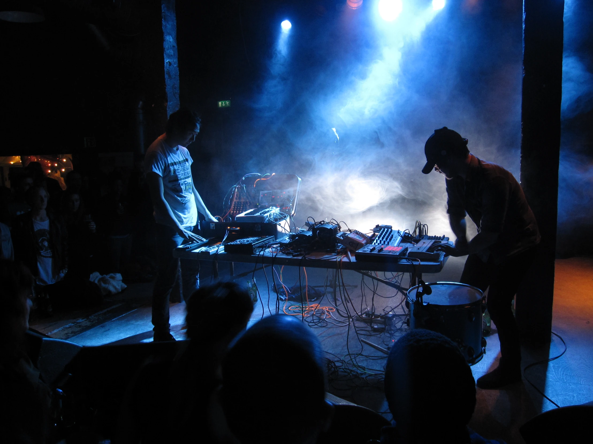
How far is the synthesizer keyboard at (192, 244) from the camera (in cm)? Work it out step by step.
Edge pixels: (175, 248), (208, 241)
Physical size ≈ 31.1 cm
Size in the image = √((208 - 175)² + (248 - 241)²) = 34 px
Focal length ≈ 360 px
Depth = focal length × physical size / size in the image = 360 × 31.1 / 34 = 329.3 cm
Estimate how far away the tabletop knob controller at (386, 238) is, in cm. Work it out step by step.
Edge pixels: (370, 243), (400, 231)
Physical size ≈ 27.8 cm
Size in the image = √((400 - 370)² + (243 - 231)²) = 32 px
Depth = focal length × physical size / size in the image = 360 × 27.8 / 32 = 312.8 cm
